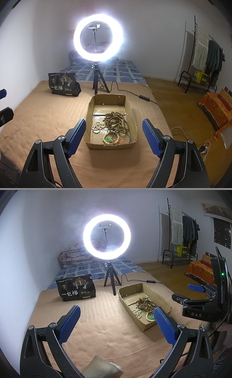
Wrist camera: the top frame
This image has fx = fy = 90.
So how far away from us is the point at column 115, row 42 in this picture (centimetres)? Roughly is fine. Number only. 36
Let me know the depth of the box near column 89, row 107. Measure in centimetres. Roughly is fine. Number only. 38
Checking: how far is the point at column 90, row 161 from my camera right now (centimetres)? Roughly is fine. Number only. 23
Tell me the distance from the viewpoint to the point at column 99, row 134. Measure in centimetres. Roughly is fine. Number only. 32
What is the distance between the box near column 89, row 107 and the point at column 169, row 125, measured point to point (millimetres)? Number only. 814
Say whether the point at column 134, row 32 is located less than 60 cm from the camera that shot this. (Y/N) N
